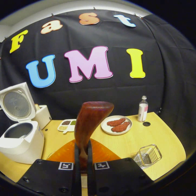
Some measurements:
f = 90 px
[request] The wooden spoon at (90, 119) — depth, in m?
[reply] About 0.081 meters.
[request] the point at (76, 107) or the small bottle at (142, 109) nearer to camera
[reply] The small bottle at (142, 109).
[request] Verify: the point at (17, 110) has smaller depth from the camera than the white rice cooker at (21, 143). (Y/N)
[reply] N.
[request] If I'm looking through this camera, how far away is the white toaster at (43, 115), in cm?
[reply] About 60.2 centimeters.
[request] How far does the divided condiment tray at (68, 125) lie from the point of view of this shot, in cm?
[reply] About 58.5 centimeters.
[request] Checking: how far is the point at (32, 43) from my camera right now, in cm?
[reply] About 51.9 centimeters.
